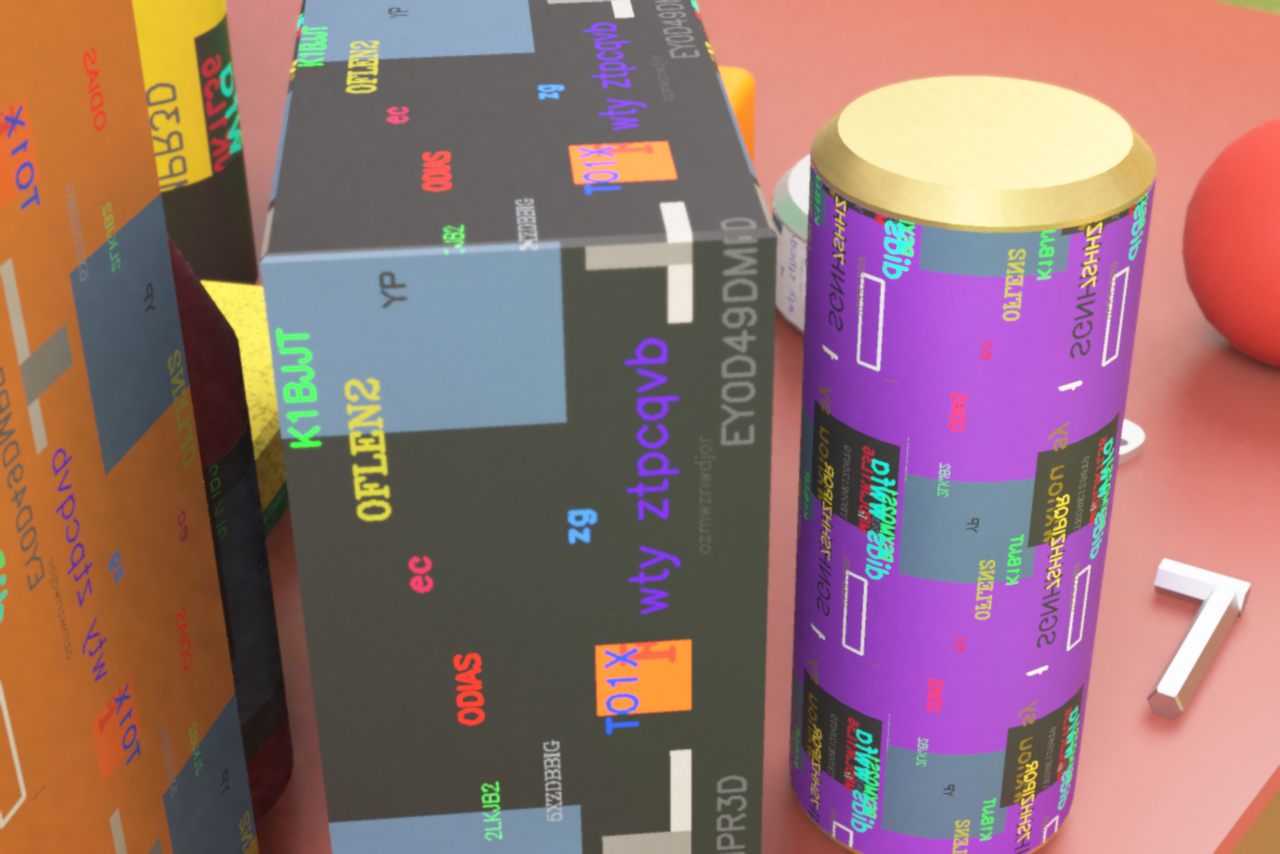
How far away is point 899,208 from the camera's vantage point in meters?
0.29

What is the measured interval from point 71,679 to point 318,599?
3.7 cm

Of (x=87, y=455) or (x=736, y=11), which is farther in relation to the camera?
(x=736, y=11)

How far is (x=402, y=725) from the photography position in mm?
257

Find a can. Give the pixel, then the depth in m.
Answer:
(959,456), 0.307 m

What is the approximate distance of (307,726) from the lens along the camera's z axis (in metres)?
0.39

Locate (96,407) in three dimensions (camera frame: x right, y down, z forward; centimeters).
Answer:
(-6.9, -0.2, 25.4)

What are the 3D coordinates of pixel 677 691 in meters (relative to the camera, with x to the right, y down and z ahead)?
(0.005, 0.034, 0.259)

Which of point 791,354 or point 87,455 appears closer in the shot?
point 87,455

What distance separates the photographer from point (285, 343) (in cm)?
22.7

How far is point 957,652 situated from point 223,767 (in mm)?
119

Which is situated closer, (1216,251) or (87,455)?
(87,455)

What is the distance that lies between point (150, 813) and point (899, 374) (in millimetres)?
128

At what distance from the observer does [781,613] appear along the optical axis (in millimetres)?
425

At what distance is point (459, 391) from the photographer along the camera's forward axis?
0.763 ft

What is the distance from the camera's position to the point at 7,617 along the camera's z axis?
0.785ft

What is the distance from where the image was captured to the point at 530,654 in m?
0.25

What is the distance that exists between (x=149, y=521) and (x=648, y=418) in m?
0.08
